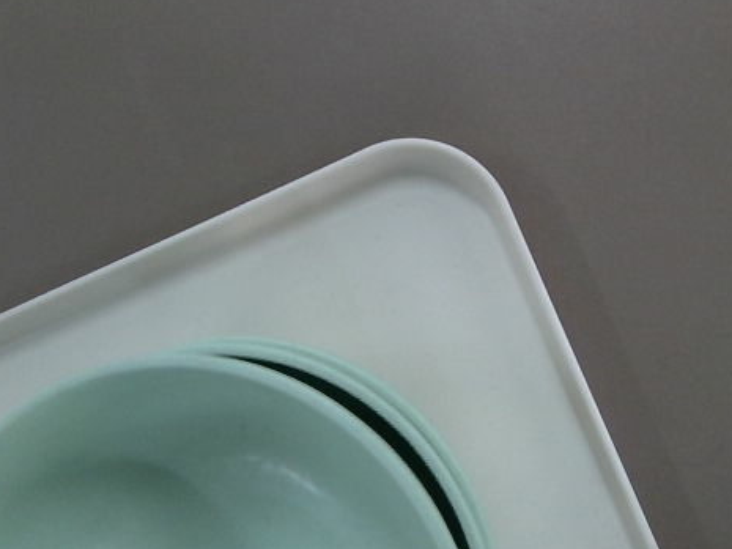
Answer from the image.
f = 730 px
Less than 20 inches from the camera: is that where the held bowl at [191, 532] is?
yes
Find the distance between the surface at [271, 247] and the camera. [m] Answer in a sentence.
From where the picture was taken, the surface at [271, 247] is about 0.255 metres away.
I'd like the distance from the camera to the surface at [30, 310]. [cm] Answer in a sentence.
In this image, the depth of the surface at [30, 310] is roughly 26.6 centimetres.
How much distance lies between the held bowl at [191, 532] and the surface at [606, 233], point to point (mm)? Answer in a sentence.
The real-world distance between the held bowl at [191, 532] and the surface at [606, 233] is approximately 161 millimetres.
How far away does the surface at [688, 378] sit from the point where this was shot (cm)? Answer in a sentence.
From the lens, the surface at [688, 378] is about 22.9 centimetres away.
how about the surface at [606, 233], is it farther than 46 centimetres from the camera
no
